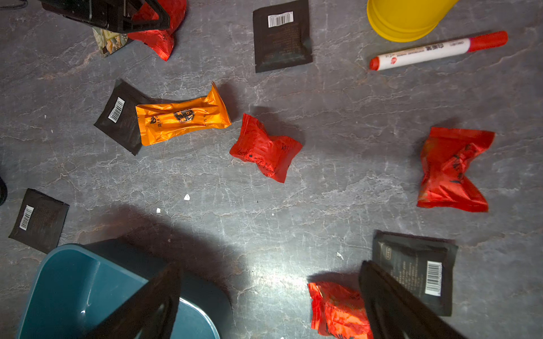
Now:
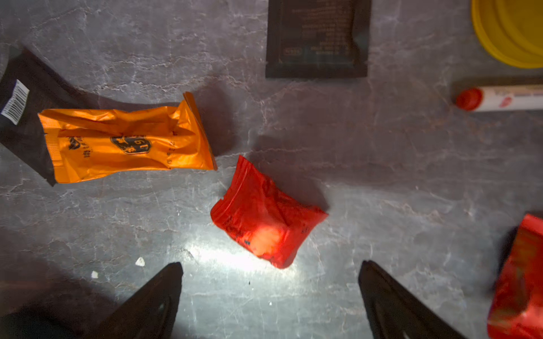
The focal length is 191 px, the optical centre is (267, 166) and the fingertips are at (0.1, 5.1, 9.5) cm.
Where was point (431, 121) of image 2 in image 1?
[358, 81]
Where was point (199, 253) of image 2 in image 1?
[224, 186]
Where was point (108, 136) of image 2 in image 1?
[171, 112]
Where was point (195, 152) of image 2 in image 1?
[219, 113]
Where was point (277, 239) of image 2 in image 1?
[267, 150]
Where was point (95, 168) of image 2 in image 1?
[165, 131]
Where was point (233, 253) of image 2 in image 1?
[245, 182]
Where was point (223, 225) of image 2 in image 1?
[237, 153]
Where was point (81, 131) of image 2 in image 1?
[156, 114]
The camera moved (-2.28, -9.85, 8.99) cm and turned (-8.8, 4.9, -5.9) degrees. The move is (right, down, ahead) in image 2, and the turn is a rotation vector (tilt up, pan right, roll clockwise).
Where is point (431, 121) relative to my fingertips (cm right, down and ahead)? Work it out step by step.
Same point in image 1: (358, 81)
Lens distortion: small
Without the rotation = (358, 81) rotated by (8.8, -4.9, 5.9) degrees = (355, 57)
Shift in x = 355 − 431 = -76 px
Pixels from centre = 355 − 267 = 88 px
Depth = (focal length × move right − pixels from centre × move ahead) / shift = (191 × (-2.28) − 88 × 8.99) / (-76) = (-435.48 − 791.12) / (-76) = -1226.6 / (-76) = 16.1 cm
Right of the camera ≈ 13.9 cm
Down from the camera ≈ -3.6 cm
Offset = (right, down, depth) − fingertips = (13.9, -3.6, 16.1) − (0.1, 5.1, 9.5) = (13.8, -8.7, 6.6) cm
If I closed now, would that point be between the fingertips? no
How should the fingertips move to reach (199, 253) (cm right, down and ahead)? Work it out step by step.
Same point in image 1: (224, 186)
Lens distortion: small
Without the rotation = (224, 186) rotated by (8.8, -4.9, 5.9) degrees = (206, 151)
Shift in y = 151 − 253 = -102 px
Pixels from centre = 151 − 166 = -15 px
Depth = (focal length × move down − pixels from centre × move ahead) / shift = (191 × (-9.85) − (-15) × 8.99) / (-102) = (-1881.35 − (-134.85)) / (-102) = -1746.5 / (-102) = 17.1 cm
Right of the camera ≈ -6.1 cm
Down from the camera ≈ 7.3 cm
Offset = (right, down, depth) − fingertips = (-6.1, 7.3, 17.1) − (0.1, 5.1, 9.5) = (-6.2, 2.2, 7.6) cm
If I closed now, would that point be between the fingertips? no
